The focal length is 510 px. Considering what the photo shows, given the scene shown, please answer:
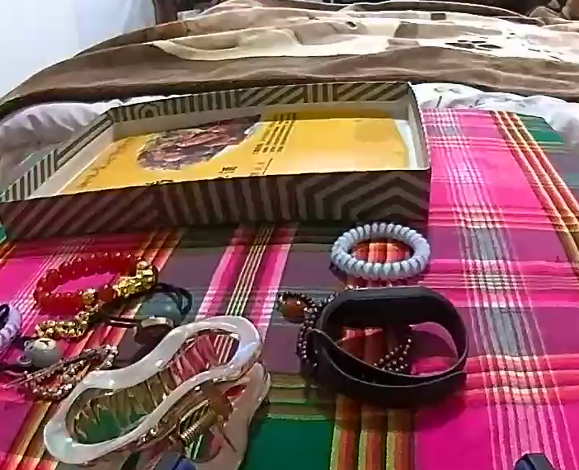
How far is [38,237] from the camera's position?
0.364m

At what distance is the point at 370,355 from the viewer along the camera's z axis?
0.217 metres

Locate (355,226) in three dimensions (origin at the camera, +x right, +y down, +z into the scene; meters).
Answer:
(0.041, -0.006, 0.317)

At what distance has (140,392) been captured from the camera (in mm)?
175

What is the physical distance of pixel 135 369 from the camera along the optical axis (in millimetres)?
180

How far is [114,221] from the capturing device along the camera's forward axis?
345mm

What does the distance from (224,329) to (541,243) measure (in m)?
0.200

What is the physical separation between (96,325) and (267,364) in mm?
104

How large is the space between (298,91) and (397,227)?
0.267 metres

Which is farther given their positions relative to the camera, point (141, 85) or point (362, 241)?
point (141, 85)

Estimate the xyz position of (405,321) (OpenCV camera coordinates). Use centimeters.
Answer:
(5.1, 3.8, 21.7)

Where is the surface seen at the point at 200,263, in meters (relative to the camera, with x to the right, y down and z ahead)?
(-0.054, 0.016, 0.302)

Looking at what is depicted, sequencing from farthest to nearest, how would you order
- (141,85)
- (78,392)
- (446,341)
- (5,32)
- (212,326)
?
(5,32) → (141,85) → (446,341) → (212,326) → (78,392)

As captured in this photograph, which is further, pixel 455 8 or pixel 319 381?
pixel 455 8

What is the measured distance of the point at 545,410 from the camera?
177mm

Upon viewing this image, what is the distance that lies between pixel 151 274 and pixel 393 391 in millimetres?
156

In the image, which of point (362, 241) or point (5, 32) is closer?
point (362, 241)

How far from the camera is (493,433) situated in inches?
6.75

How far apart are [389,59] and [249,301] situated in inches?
32.71

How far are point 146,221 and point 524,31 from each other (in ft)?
4.959

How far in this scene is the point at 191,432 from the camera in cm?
16.2

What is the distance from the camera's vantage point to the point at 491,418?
0.582 ft

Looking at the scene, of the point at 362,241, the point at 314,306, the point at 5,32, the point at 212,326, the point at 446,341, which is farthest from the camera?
the point at 5,32
